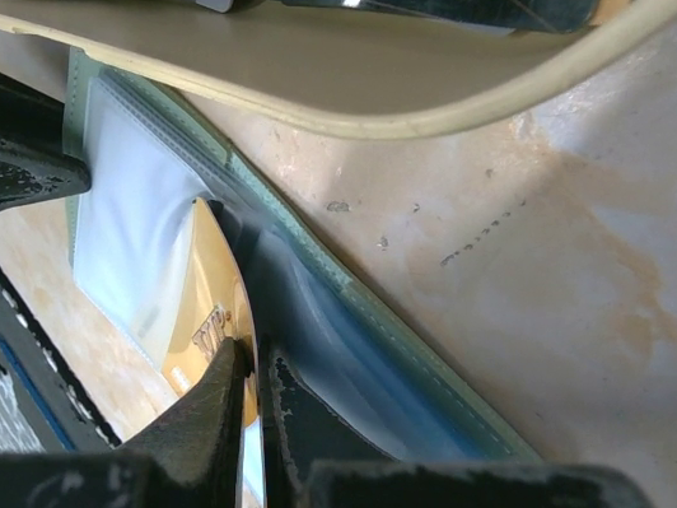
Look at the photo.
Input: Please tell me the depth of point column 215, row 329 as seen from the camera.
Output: 6.0 in
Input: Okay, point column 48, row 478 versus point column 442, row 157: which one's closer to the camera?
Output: point column 48, row 478
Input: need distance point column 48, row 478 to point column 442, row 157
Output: 3.4 in
